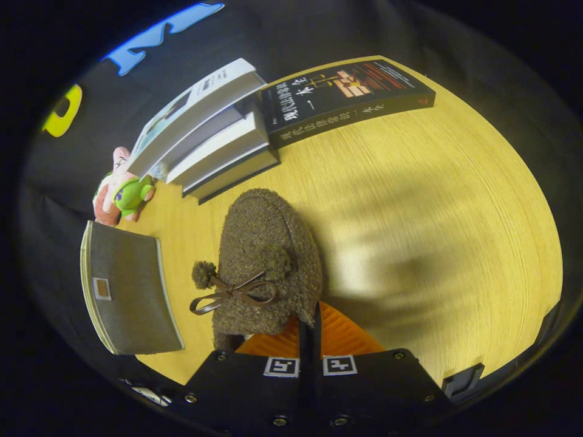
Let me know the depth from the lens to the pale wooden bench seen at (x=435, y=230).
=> Roughly 16.8 centimeters from the viewpoint.
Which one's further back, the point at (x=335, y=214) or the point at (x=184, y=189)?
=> The point at (x=184, y=189), it's more distant.
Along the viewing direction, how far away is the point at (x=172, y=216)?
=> The depth is 36.4 centimeters.
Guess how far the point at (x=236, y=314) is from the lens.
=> Approximately 10.6 centimeters.
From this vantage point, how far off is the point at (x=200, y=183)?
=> Estimated at 28.3 centimeters.
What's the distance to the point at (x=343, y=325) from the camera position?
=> I'd say 10.0 centimeters.
